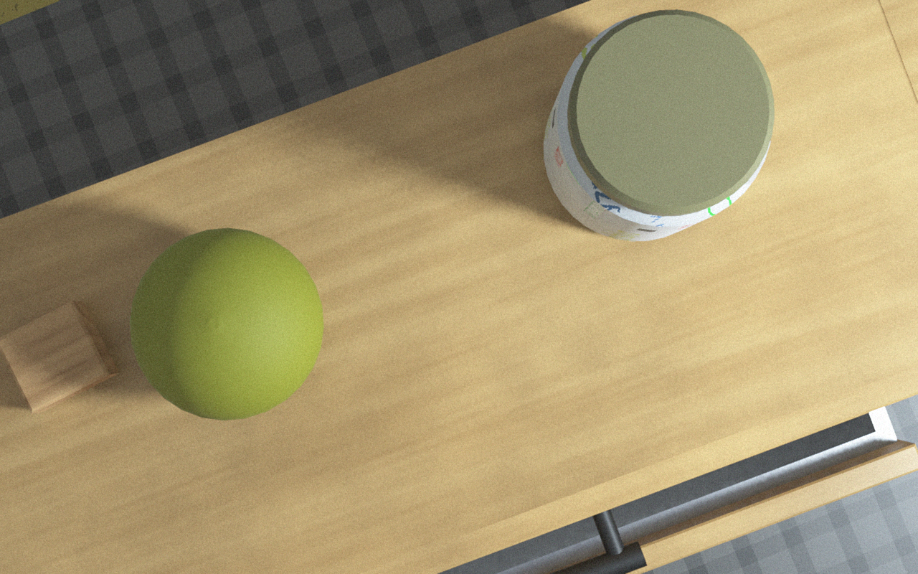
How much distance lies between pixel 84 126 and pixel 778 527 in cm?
44.2

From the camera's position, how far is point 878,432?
0.826 m

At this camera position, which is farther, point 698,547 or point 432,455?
point 698,547

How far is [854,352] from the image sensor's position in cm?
63.3

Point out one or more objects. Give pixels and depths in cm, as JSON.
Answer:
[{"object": "jar", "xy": [658, 125], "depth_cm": 52.2}, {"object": "ball", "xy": [226, 323], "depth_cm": 56.7}]

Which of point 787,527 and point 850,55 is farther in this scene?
point 787,527

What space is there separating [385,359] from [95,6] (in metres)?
0.410

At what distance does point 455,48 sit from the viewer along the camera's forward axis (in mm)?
955

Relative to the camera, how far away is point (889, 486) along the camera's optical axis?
0.949 m

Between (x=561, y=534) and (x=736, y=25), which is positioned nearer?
(x=736, y=25)

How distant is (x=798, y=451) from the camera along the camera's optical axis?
33.71 inches

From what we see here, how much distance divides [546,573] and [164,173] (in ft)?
0.980

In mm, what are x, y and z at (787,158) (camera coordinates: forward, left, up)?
(635, -121, 47)

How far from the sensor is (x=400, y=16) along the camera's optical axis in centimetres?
95.6

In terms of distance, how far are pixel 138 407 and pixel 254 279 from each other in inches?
3.56

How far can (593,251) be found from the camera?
0.634 m

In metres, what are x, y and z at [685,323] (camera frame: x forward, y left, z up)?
(0.633, -0.083, -0.014)

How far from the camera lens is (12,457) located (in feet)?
2.074
